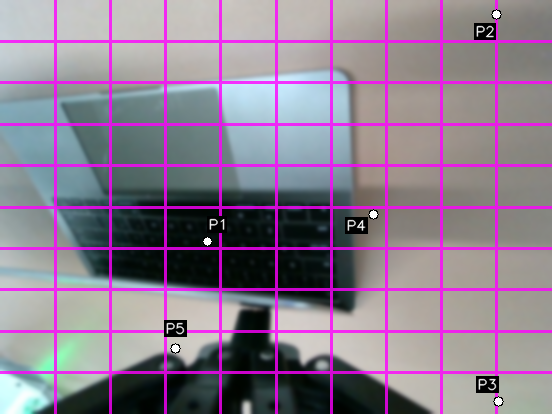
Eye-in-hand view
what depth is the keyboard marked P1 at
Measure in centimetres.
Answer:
29.9 centimetres
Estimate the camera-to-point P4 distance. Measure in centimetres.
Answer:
24.8 centimetres
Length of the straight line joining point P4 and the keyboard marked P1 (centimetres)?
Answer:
14.5 centimetres
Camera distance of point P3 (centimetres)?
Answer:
32.8 centimetres
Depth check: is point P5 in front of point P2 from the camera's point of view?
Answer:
no
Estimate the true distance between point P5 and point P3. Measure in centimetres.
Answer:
37.2 centimetres
